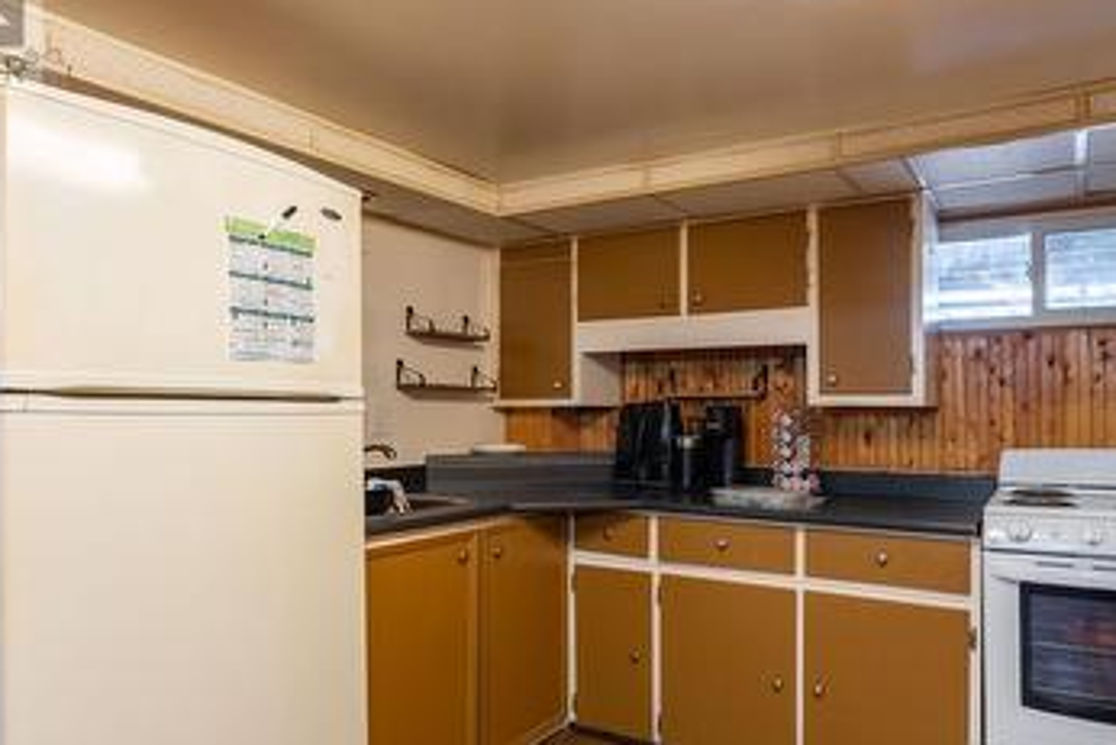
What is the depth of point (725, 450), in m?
3.180
